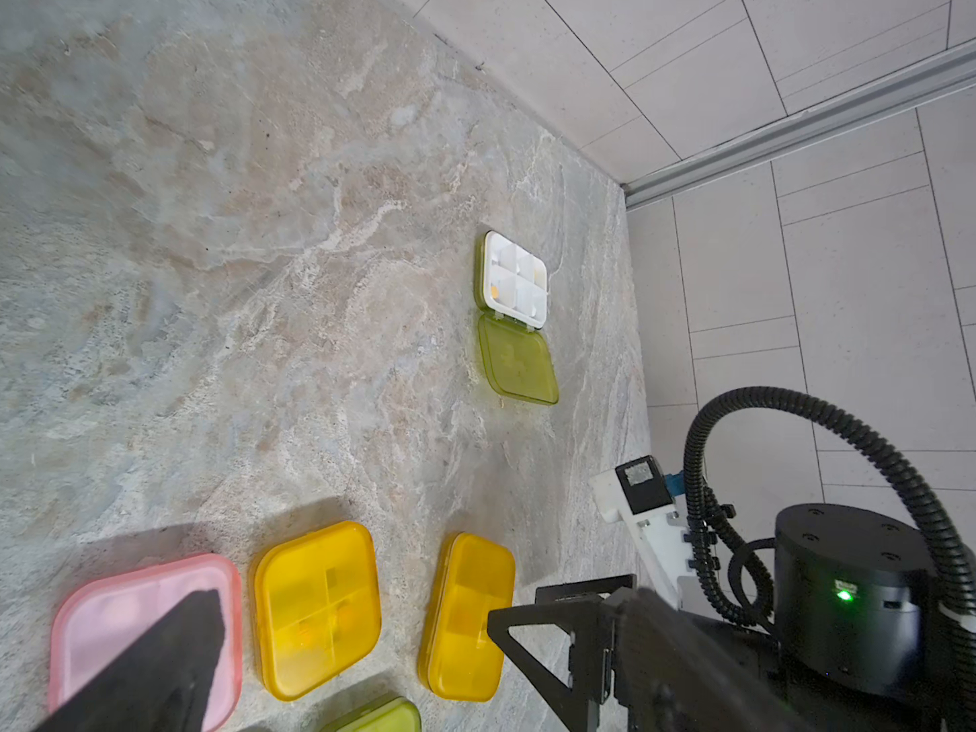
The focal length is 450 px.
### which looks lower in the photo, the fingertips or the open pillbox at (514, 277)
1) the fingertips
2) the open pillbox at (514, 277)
1

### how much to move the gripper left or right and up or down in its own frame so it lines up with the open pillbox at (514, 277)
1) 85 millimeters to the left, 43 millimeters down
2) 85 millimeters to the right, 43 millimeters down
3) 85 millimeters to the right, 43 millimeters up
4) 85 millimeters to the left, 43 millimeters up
2

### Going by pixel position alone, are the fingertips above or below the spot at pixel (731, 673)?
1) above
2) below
1

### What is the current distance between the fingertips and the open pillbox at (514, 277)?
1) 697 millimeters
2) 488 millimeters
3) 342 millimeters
3

